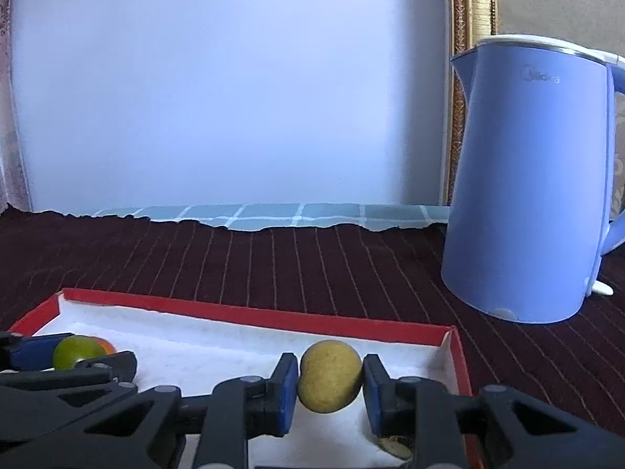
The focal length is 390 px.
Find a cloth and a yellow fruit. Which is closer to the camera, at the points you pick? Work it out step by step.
Cloth: pixel (292, 259), depth ≈ 41.0 cm
Yellow fruit: pixel (331, 376), depth ≈ 12.9 cm
Comparison: 12.9 < 41.0
Closer: yellow fruit
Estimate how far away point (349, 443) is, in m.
0.199
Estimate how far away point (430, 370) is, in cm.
24.8
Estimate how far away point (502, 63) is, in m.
0.253
